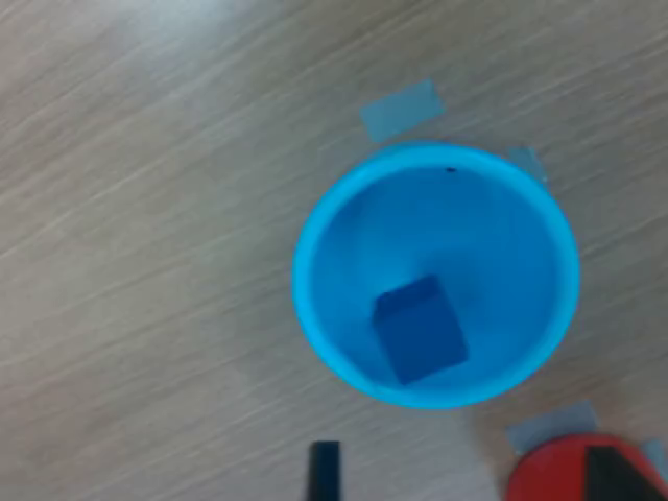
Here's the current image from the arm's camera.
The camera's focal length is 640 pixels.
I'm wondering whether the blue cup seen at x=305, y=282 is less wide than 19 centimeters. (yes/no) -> Yes
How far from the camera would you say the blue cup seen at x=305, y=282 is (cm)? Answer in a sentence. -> From where the picture was taken, the blue cup seen at x=305, y=282 is about 23.3 centimeters away.
